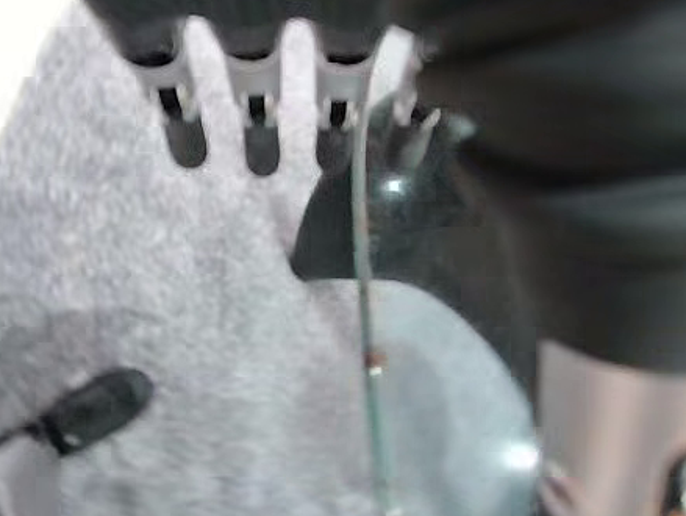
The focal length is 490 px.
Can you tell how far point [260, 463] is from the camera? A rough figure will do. about 62 cm
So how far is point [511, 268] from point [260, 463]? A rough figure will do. about 63 cm
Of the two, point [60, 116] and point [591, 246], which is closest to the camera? point [591, 246]
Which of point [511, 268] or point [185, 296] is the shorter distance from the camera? point [511, 268]
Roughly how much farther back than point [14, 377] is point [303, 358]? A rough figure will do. about 17 cm
